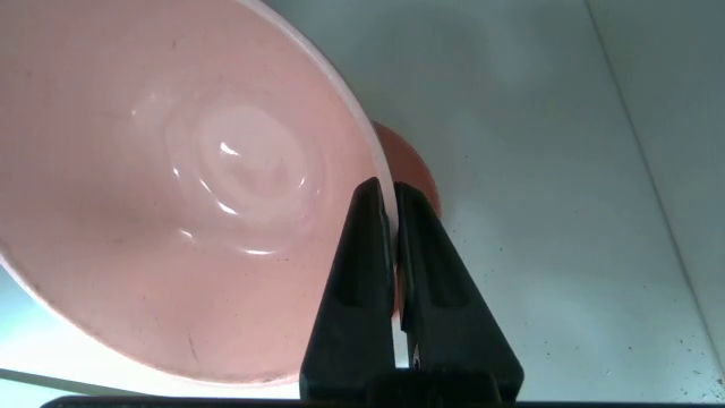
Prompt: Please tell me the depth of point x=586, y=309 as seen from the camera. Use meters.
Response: 0.22

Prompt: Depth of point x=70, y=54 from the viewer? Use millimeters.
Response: 133

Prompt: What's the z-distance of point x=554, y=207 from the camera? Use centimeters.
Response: 26

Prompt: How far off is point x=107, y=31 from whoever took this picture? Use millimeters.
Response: 130

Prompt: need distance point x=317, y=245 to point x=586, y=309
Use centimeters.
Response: 17

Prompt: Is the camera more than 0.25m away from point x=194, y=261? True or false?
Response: False

